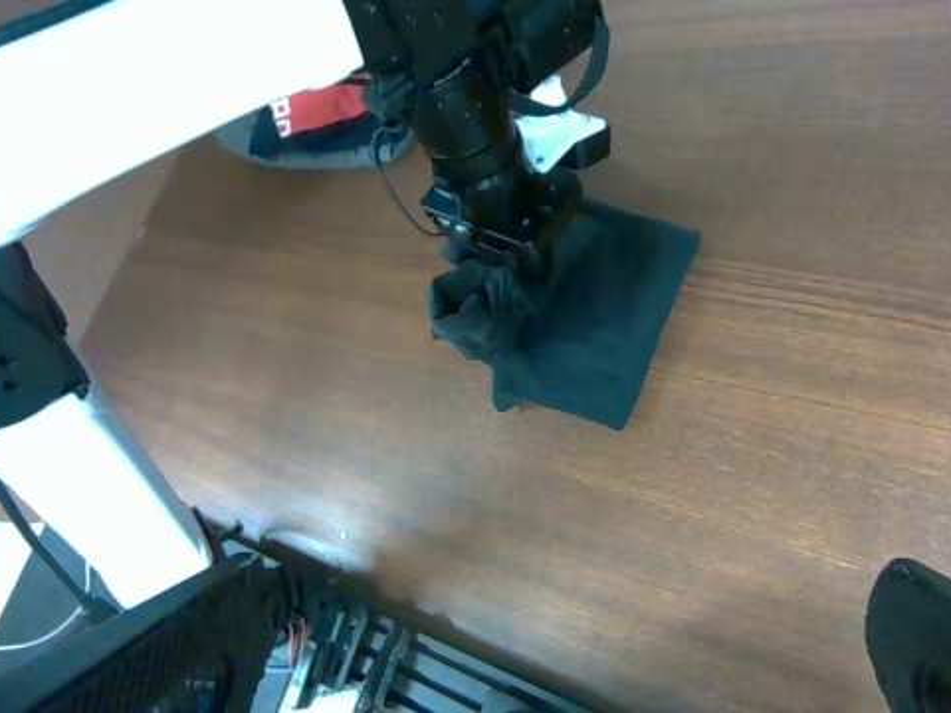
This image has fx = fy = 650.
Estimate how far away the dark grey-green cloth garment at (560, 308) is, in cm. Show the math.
Real size ≈ 17.6 cm
Endpoints: (449, 271), (658, 341)
Size in the image = sqrt((658 - 449)^2 + (341 - 271)^2) = 220 px
Depth = focal length * real size / size in the image = 650 * 17.6 / 220 = 52.0 cm
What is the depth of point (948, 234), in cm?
47.9
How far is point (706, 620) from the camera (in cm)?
44.9
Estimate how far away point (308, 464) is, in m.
0.64
